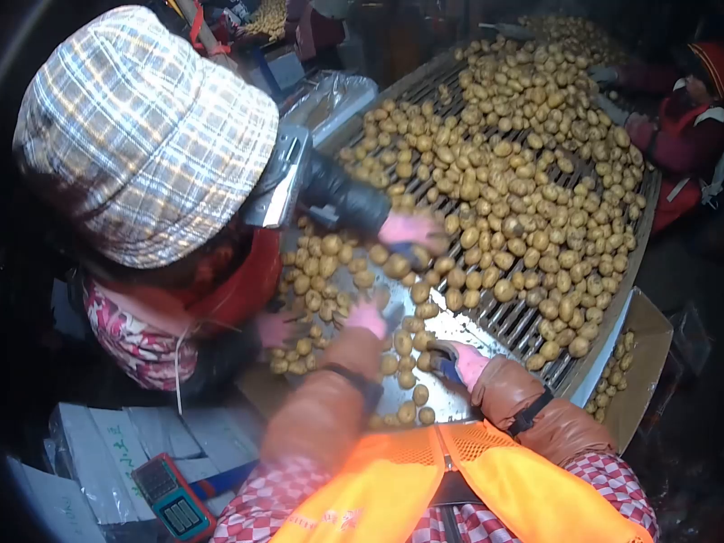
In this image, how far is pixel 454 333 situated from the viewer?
2.010ft

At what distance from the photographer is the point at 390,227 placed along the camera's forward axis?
24.11 inches

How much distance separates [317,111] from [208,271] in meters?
0.948

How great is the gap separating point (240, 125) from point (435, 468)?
375mm

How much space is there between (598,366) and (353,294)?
658 mm

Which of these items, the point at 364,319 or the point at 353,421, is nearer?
the point at 353,421

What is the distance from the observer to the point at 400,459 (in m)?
0.281

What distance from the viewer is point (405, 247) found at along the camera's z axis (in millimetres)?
607

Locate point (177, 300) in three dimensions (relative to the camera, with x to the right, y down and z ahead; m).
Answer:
(-0.263, 0.043, 0.332)

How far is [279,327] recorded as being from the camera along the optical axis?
657 mm

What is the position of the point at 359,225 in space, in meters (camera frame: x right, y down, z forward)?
(-0.006, -0.099, 0.600)

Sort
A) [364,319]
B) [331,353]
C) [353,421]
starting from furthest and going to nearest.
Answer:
[364,319], [331,353], [353,421]

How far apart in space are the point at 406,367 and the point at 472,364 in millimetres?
191

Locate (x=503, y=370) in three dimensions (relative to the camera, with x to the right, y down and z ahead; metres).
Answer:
(0.226, 0.163, 0.388)

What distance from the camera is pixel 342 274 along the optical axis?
0.729 meters

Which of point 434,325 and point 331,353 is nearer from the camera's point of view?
point 331,353

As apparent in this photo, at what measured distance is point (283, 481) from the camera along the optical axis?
0.741 ft

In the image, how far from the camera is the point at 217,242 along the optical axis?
349 millimetres

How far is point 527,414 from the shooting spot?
33.0cm

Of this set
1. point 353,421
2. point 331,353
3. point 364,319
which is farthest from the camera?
point 364,319

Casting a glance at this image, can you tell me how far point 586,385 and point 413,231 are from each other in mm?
583

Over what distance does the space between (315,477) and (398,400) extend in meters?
0.379
